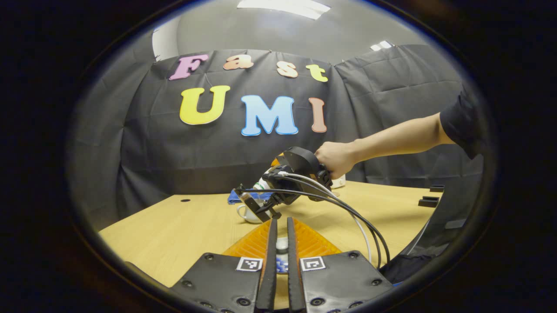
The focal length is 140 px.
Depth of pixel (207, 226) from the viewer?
0.367 m
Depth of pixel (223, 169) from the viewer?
0.815 m
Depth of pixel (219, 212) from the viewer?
0.499 m
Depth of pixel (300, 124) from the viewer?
0.970 m
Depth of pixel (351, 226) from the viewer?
0.319 m
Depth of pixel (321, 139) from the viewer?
1.013 m
